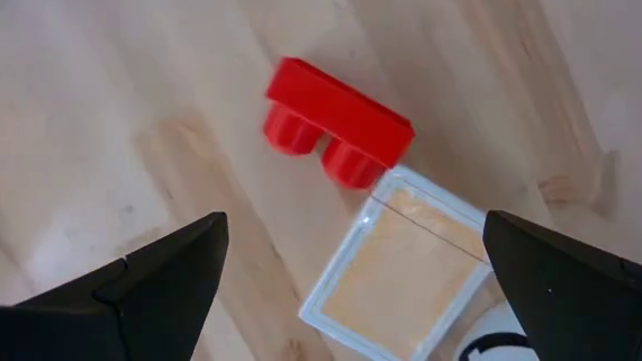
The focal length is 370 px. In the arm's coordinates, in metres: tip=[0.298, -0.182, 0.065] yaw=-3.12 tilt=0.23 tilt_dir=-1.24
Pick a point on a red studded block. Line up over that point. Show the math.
Red studded block: pixel (319, 107)
Where the gripper would land: (356, 188)
Gap right in the image ~ -0.015 m
Gap up in the image ~ 0.036 m
Image right, in the arm's axes = (cos(yaw), sin(yaw)) = (cos(-3.12), sin(-3.12)) = (-1.000, -0.022)
Image up, in the arm's axes = (-sin(yaw), cos(yaw)) = (0.022, -1.000)
Move = gap right * image right + gap up * image up = -0.015 * (-1.000, -0.022) + 0.036 * (0.022, -1.000) = (0.016, -0.036) m
New position = tip + move = (0.298, -0.182) + (0.016, -0.036) = (0.314, -0.218) m
Length of the move = sqrt(0.016**2 + (-0.036)**2) = 0.039 m
Lined up already (within 0.02 m)? 0.039 >= 0.02, so no
